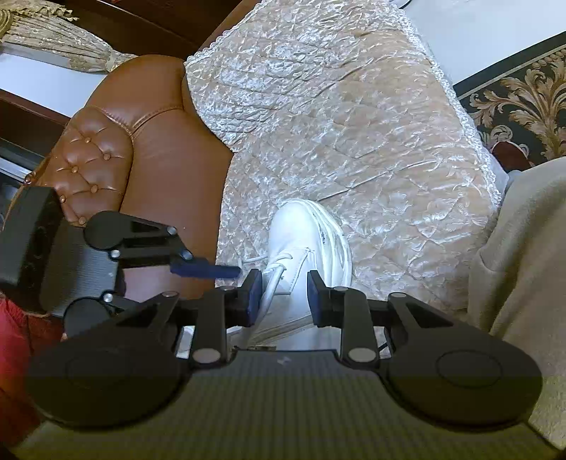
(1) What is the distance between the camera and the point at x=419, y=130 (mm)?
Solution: I'd say 296 mm.
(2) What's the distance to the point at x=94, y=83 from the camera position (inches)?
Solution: About 45.9 in.
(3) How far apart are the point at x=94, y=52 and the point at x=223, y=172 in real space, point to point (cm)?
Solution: Roughly 146.4 cm in a straight line.
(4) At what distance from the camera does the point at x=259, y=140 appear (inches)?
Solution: About 23.5 in.
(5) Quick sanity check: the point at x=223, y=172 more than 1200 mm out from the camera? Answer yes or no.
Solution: No.
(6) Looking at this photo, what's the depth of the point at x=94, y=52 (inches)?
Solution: Approximately 41.4 in.
